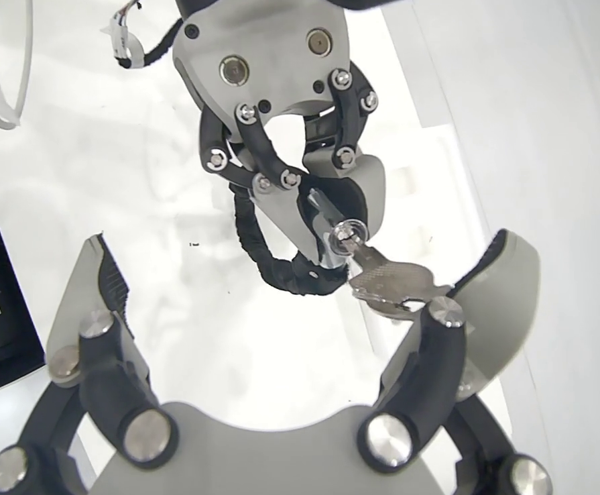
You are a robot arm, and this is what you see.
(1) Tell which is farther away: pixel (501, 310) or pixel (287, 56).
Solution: pixel (287, 56)
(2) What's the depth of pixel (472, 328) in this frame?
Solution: roughly 87 millimetres
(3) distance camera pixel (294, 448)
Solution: roughly 60 millimetres
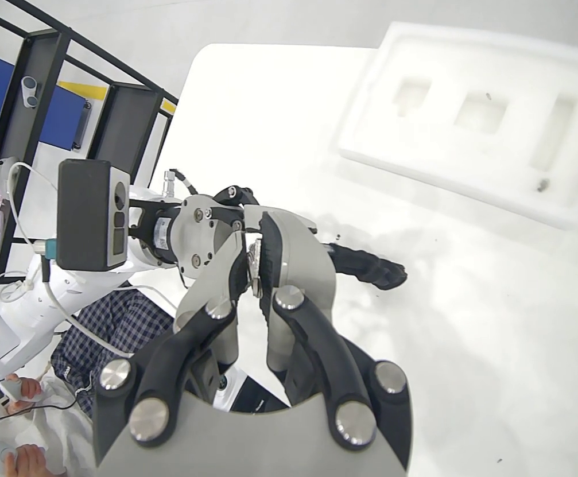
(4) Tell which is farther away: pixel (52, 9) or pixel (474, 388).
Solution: pixel (52, 9)
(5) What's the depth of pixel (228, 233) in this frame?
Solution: roughly 221 millimetres
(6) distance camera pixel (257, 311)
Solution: roughly 491 millimetres
